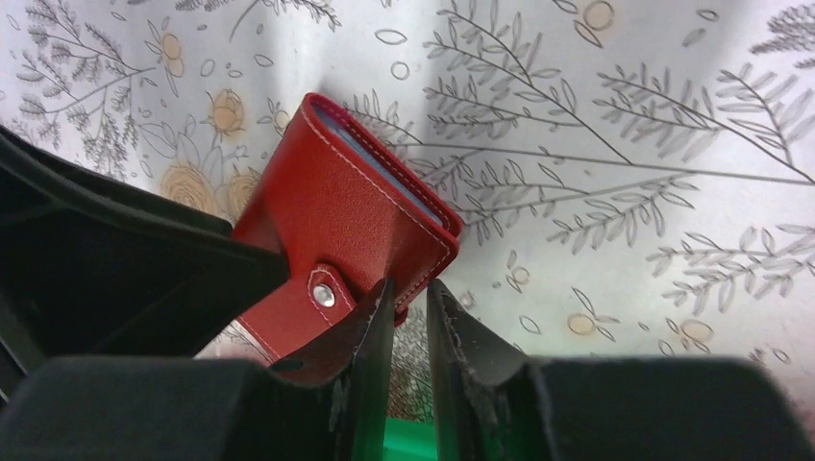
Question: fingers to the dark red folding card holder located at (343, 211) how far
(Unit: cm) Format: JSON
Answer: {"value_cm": 3.5}

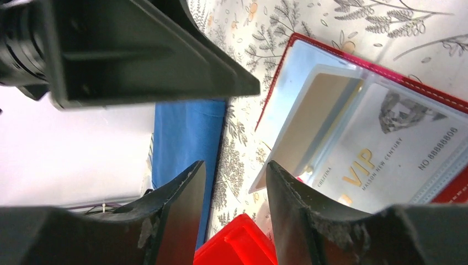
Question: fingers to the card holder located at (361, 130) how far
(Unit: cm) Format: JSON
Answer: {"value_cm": 8.2}

